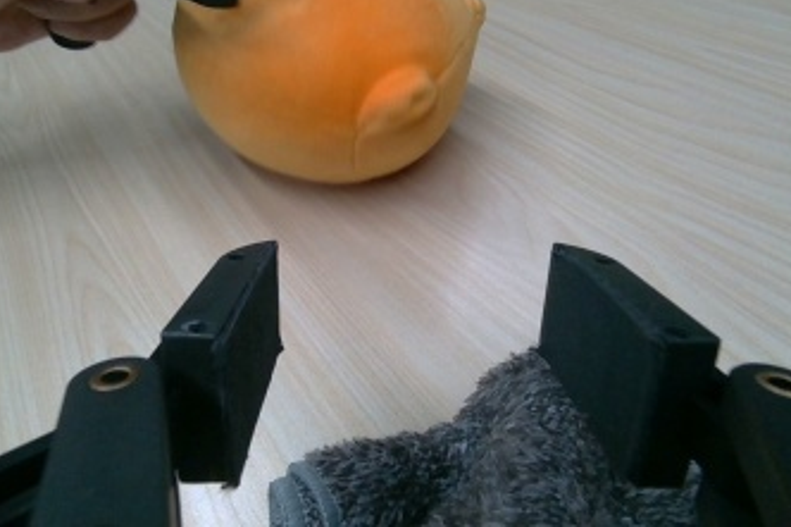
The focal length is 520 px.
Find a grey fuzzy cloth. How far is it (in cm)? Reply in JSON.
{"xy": [508, 466], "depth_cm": 12.5}
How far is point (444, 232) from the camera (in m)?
0.238
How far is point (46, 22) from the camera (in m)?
0.248
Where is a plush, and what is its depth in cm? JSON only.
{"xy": [325, 67], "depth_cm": 20.5}
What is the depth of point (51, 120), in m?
0.365
